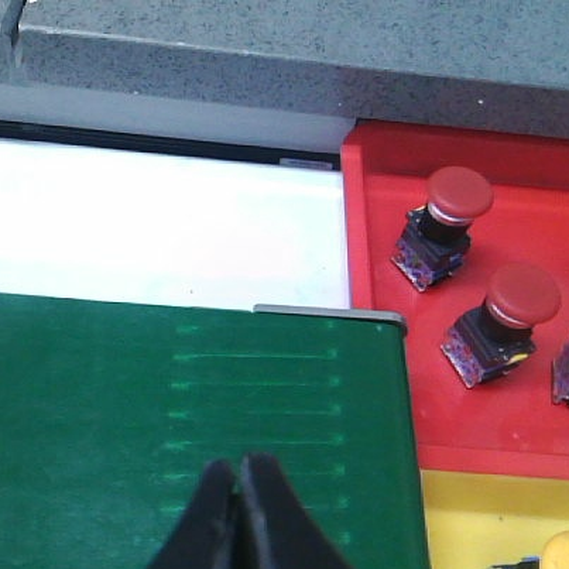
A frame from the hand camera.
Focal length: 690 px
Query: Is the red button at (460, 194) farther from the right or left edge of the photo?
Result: left
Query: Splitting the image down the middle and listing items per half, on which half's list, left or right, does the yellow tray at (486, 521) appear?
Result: right
